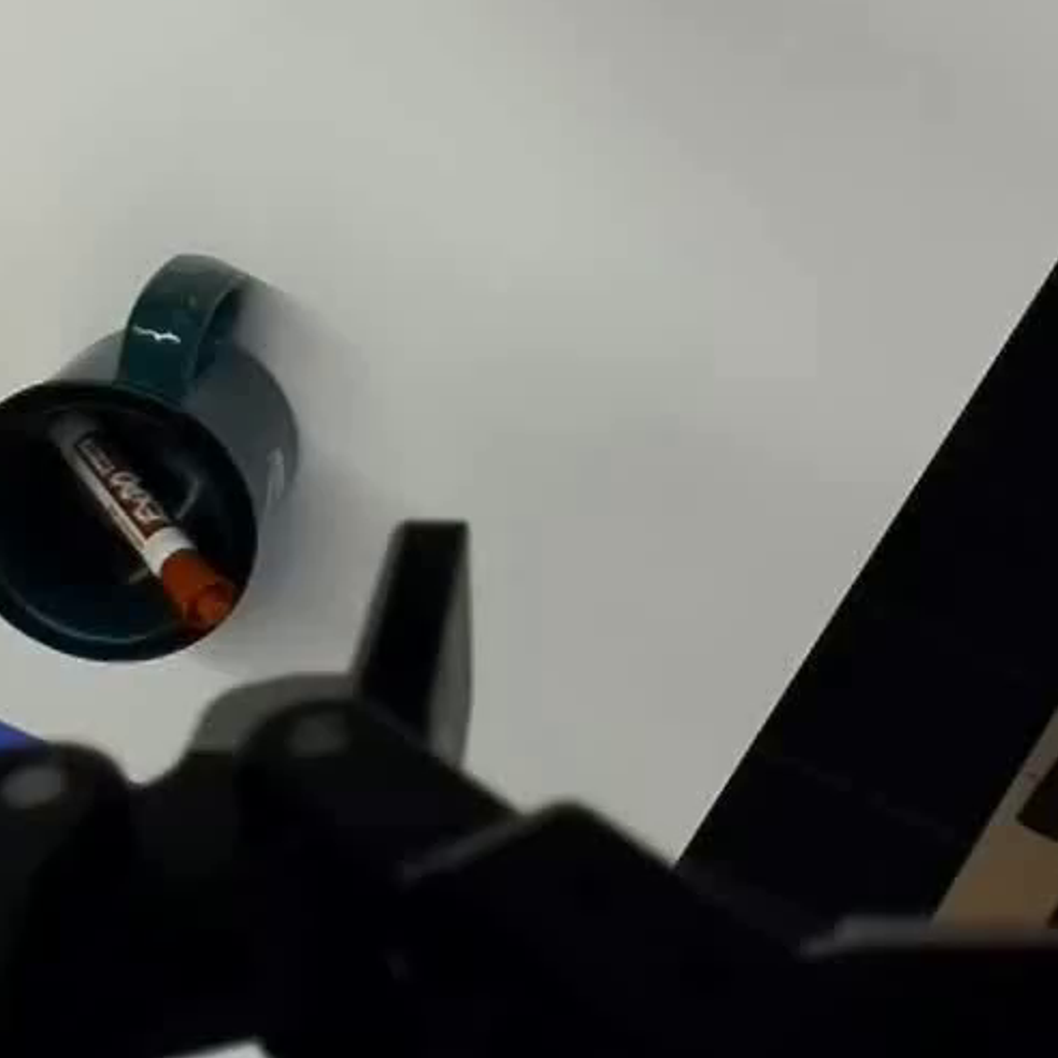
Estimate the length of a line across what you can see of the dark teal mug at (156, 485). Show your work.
True size ≈ 9.3 cm
Edges: (60, 371), (240, 585)
Apparent size = √((240 - 60)² + (585 - 371)²) = 280 px
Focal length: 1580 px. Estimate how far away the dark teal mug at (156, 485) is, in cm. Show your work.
Distance from the camera = focal length × true size / apparent size = 1580 × 9.3 / 280 = 52.5 cm
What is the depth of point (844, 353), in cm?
60.1
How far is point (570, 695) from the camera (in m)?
0.649
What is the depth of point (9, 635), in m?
0.646
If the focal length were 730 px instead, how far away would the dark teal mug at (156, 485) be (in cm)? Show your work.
Distance from the camera = focal length × true size / apparent size = 730 × 9.3 / 280 = 24.2 cm
